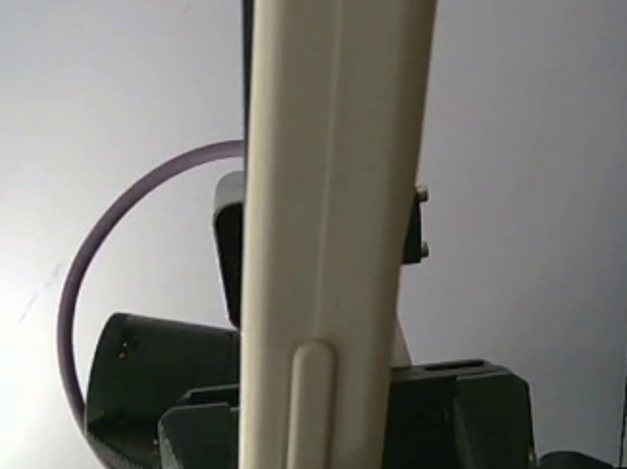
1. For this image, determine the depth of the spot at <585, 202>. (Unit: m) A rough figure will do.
Around 0.68 metres.
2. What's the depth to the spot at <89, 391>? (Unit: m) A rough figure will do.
I'd estimate 0.29 metres.
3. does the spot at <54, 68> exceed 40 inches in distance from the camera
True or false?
false
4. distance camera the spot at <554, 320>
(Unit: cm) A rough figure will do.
I'd say 70 centimetres.
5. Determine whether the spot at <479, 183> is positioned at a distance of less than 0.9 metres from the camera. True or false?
true
